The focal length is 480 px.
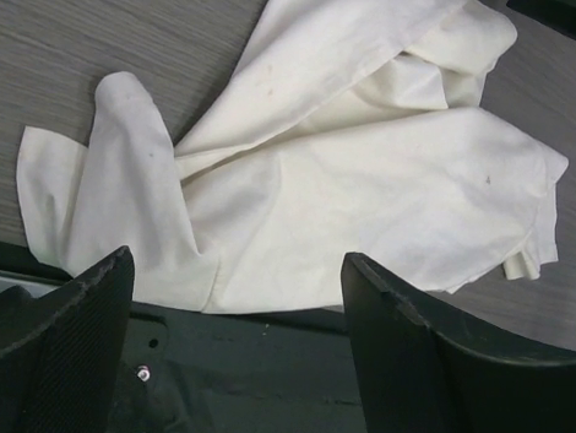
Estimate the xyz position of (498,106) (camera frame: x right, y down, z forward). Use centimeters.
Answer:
(22.2, -11.7, 52.1)

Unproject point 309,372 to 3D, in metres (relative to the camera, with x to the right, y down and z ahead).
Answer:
(0.018, 0.131, 0.412)

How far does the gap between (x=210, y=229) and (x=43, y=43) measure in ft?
0.498

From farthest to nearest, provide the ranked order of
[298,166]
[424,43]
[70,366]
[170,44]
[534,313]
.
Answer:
[534,313] > [424,43] > [298,166] > [170,44] > [70,366]

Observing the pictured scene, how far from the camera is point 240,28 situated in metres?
0.344

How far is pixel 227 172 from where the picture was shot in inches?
12.56

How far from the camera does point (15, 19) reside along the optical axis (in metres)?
0.262

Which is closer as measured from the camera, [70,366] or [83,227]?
[70,366]

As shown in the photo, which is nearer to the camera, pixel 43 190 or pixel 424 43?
pixel 43 190

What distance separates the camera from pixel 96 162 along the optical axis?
0.285 metres

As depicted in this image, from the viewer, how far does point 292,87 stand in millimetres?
352

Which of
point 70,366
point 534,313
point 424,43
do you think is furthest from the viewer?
point 534,313

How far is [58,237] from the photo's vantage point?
28.6 centimetres

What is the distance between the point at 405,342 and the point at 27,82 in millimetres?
267

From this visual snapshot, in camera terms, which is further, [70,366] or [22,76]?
[22,76]

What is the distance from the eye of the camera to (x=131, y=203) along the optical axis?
27.9 cm

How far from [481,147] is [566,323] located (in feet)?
1.054

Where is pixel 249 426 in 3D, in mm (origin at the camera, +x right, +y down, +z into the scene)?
(-31, 166, 382)

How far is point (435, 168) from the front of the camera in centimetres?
43.6

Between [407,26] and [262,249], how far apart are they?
21.1 cm

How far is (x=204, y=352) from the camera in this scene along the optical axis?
35.4 centimetres

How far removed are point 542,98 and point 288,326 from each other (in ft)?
1.329

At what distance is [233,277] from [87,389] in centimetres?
21.6
